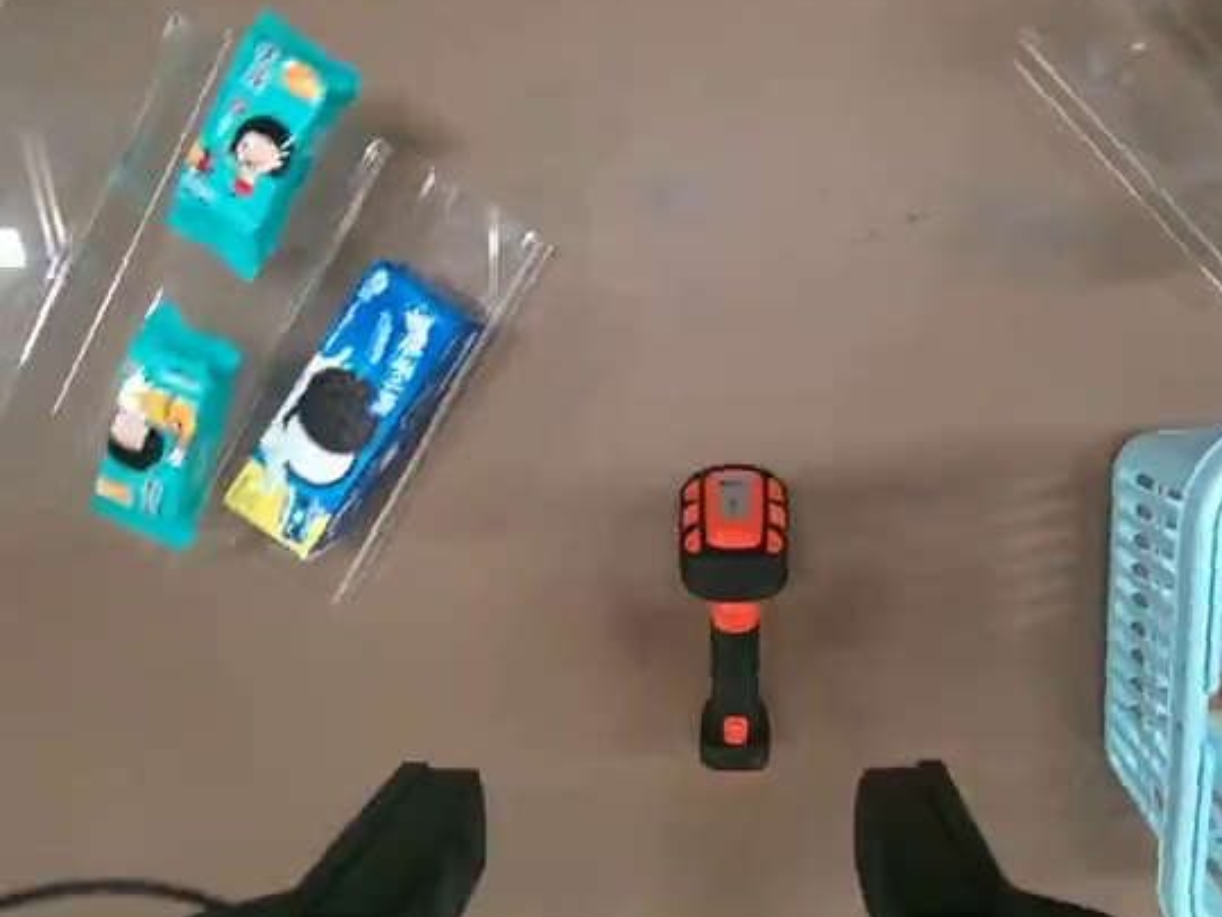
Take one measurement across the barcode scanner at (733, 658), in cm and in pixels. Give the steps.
Actual size ~ 20.1 cm
Endpoints: (733, 465), (733, 768)
Size in the image = 768 - 465 = 303 px
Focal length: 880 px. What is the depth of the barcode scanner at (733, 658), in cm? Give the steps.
Depth = focal length * actual size / size in the image = 880 * 20.1 / 303 = 58.4 cm
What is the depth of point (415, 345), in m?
0.504
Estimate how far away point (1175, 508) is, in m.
0.490
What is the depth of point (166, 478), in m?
0.476
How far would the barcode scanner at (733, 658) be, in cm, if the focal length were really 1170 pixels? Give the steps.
Depth = focal length * actual size / size in the image = 1170 * 20.1 / 303 = 77.6 cm
